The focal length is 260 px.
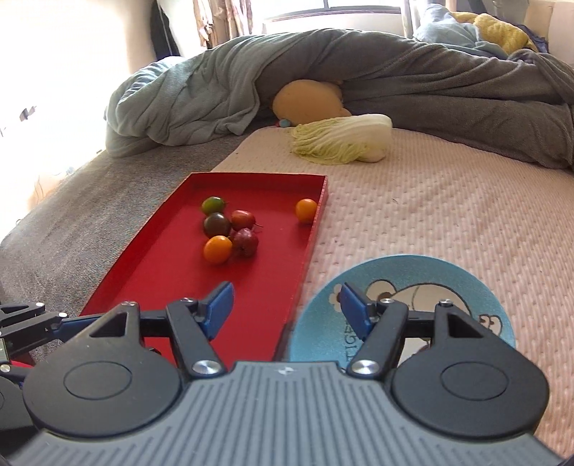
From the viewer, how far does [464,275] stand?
0.220 meters

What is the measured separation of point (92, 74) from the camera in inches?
53.67

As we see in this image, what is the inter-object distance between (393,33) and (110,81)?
2287mm

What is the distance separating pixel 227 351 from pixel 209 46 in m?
2.400

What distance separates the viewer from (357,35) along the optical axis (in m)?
0.514

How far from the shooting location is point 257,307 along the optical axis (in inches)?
10.73

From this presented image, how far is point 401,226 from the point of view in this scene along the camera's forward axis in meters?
0.326

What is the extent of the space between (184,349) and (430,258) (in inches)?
9.76

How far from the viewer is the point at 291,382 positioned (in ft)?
0.170

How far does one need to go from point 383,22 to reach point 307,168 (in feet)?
6.824

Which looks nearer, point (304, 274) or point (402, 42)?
point (304, 274)

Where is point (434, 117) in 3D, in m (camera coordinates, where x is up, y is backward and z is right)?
(0.235, -0.487, 0.325)

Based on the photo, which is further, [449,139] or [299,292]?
[449,139]

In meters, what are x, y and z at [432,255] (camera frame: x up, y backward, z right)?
(-0.036, -0.282, 0.173)

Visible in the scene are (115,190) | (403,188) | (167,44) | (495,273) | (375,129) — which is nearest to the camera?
(495,273)

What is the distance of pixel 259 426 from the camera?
0.039m

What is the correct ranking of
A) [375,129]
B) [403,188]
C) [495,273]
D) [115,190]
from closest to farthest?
[495,273] < [403,188] < [375,129] < [115,190]

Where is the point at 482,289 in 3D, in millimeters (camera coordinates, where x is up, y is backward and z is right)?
(-62, -203, 190)

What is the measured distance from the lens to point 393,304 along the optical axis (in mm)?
92

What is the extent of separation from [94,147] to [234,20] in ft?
5.109

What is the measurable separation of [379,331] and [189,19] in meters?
2.709

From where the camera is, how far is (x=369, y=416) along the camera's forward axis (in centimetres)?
4.0

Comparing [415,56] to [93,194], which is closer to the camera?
[415,56]
